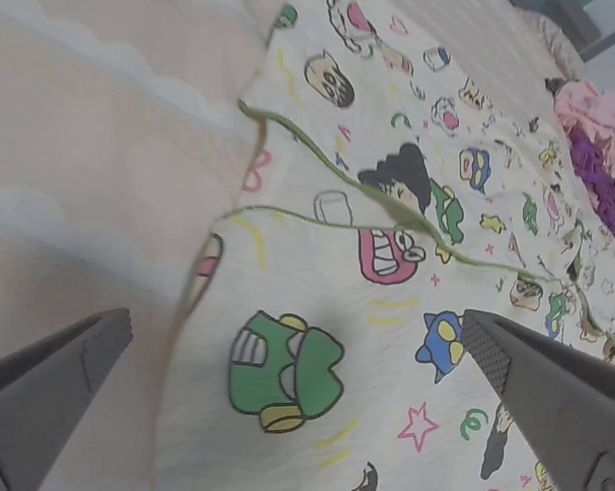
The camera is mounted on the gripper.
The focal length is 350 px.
Query: Between the surface at (373, 378) and the surface at (303, 422), what's closest to the camera? Return JSON.
Result: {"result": "surface at (303, 422)"}
Query: Next: depth of the surface at (426, 258) minus depth of the surface at (66, 310). In millimetres, please. Return JSON.
Result: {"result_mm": 104}
Query: Give an estimate of the distance between the surface at (413, 66) and the surface at (280, 74). In millimetres, please. Return JSON.
Result: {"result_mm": 173}
Query: farther from camera: the surface at (280, 74) or the surface at (466, 257)? Return JSON.
Result: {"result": "surface at (466, 257)"}
Query: What is the depth value of the surface at (413, 66), in millimetres? Return JSON.
Result: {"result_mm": 281}
Query: Taking depth into account, what's the distance between the surface at (303, 422) and the surface at (426, 258), in millimetres? Return JSON.
Result: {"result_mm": 115}
